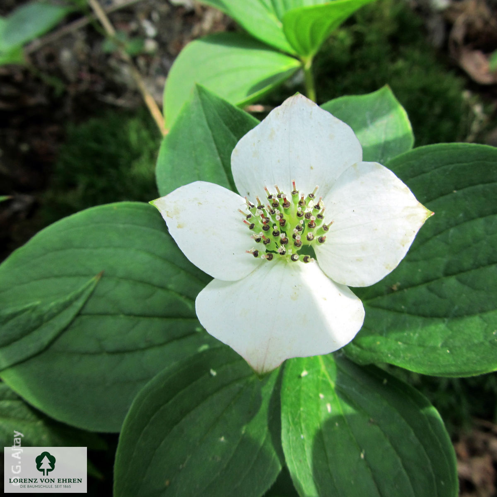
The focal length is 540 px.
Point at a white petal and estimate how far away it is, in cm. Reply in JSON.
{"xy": [280, 313], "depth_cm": 5.8}
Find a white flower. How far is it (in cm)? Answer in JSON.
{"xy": [281, 266], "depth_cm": 6.2}
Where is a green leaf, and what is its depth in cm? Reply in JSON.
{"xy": [225, 70], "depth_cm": 9.6}
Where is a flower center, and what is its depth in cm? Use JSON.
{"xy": [285, 225], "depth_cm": 6.4}
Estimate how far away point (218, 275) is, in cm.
6.1
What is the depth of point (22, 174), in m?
0.119
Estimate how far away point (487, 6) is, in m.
0.119
